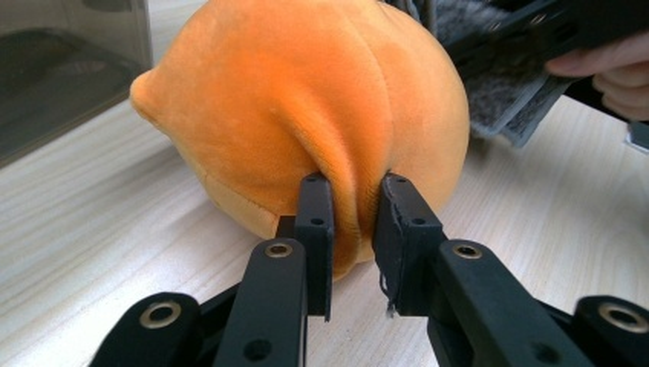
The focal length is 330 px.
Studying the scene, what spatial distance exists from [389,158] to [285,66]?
0.133ft

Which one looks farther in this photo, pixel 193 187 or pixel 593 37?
pixel 193 187

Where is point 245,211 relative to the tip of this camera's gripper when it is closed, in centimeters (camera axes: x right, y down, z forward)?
(-4.0, 0.4, 1.2)

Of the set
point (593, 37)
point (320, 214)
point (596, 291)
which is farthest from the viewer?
point (596, 291)

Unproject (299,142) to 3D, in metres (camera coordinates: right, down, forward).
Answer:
(-0.007, -0.012, 0.100)

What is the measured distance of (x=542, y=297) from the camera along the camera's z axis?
0.173m

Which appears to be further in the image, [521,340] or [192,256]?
[192,256]

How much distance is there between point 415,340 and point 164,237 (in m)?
0.127

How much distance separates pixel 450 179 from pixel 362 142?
63 mm

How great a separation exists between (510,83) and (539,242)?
0.097m

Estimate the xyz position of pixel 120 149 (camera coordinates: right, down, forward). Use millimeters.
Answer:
(-120, -20, 194)

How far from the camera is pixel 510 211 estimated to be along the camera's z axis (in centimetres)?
21.3

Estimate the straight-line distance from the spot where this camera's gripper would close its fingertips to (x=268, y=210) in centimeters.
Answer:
3.0

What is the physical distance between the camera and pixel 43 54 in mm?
164

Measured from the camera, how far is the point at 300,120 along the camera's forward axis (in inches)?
3.73

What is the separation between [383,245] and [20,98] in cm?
19.1

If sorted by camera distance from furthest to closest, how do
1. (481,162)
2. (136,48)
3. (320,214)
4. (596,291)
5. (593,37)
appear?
(481,162)
(136,48)
(596,291)
(593,37)
(320,214)

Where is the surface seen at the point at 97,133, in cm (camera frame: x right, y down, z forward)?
(-13.7, -3.0, 20.0)

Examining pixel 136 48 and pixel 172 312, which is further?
pixel 136 48

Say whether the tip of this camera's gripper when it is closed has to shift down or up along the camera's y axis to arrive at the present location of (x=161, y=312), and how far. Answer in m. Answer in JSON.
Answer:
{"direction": "down", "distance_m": 0.017}

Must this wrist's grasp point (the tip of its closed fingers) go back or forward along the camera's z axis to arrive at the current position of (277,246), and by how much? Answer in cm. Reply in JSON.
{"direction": "back", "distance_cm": 4.1}

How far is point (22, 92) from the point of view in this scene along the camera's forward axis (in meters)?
0.163

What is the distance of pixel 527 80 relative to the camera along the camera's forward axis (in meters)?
0.173

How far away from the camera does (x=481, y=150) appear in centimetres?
25.4

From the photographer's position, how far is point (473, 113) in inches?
7.53

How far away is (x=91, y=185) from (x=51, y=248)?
1.51 inches

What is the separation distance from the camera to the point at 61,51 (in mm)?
171
